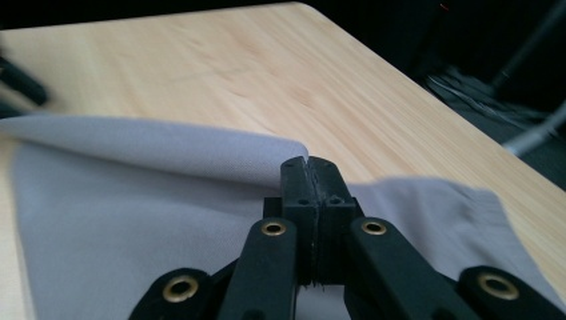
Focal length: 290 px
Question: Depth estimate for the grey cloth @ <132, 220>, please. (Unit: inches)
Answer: 8.3in

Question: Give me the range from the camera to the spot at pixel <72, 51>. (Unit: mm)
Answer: 331mm

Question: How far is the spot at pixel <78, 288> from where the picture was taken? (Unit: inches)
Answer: 7.1in

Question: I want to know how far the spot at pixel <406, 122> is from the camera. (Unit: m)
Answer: 0.352m

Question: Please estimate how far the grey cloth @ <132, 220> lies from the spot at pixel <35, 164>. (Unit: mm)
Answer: 94mm

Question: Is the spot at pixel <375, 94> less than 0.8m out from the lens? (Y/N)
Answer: Y

